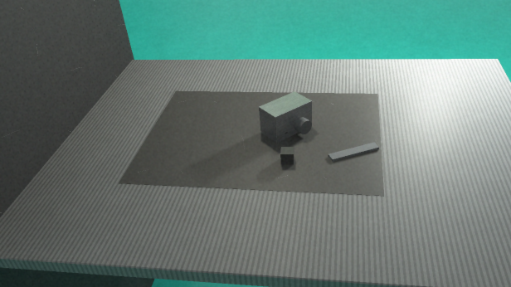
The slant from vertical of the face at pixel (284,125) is 0°.
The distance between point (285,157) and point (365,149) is 18.2 cm.
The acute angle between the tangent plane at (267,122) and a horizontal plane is 90°.
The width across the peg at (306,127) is 3.5 cm.
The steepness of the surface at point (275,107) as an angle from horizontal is 0°.
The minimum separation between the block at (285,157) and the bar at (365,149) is 7.6 cm.
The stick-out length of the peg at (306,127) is 2.4 cm.
